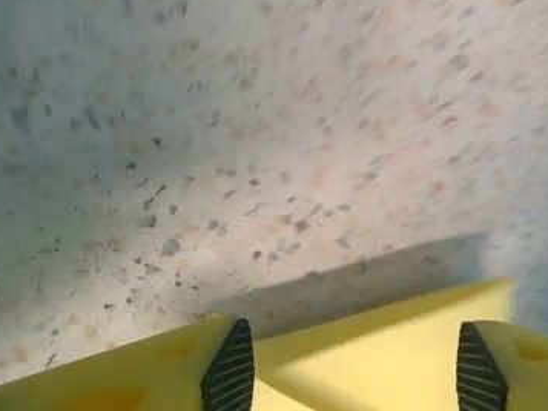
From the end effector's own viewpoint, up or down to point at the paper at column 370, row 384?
Down.
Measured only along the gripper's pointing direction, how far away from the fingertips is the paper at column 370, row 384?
2.7 cm.
